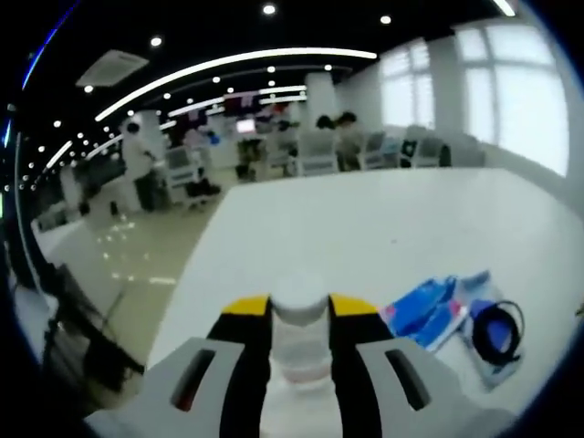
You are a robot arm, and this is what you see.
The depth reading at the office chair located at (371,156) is 239.4 cm.
